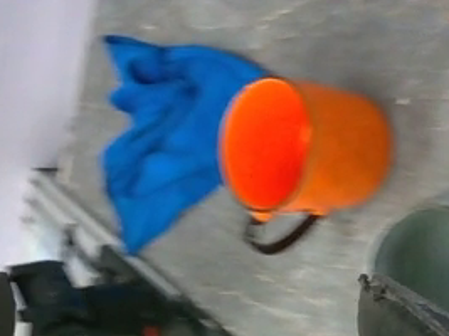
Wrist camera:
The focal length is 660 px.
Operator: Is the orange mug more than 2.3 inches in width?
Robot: Yes
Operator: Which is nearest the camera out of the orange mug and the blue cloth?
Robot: The orange mug
